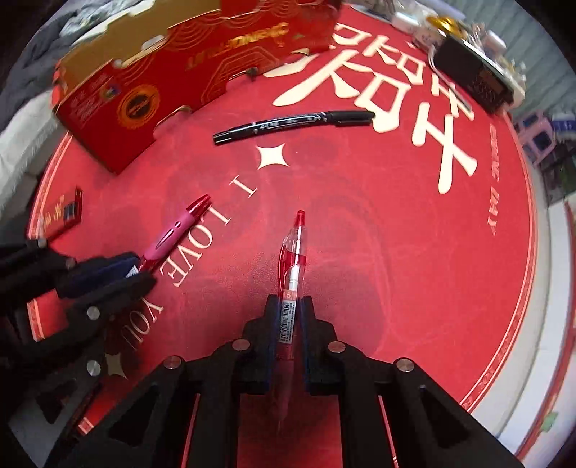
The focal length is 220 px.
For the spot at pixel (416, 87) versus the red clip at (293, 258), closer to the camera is the red clip at (293, 258).
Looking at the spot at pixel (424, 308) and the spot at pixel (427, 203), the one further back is the spot at pixel (427, 203).
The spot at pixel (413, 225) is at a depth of 0.150 metres.
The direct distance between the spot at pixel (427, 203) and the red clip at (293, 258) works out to 0.124 metres.
